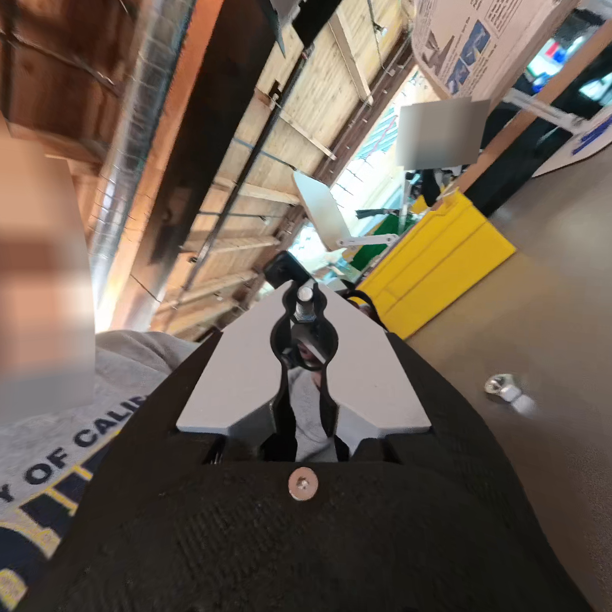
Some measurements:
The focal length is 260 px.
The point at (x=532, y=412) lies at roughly 13.4 cm from the camera.
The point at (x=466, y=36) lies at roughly 43.6 cm from the camera.
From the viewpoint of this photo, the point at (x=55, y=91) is 195.4 cm away.
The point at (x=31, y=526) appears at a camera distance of 19.0 cm.
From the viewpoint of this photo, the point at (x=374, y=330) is 9.7 cm away.
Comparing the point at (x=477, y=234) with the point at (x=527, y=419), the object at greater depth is the point at (x=477, y=234).
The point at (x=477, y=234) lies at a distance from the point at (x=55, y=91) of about 309.1 cm.
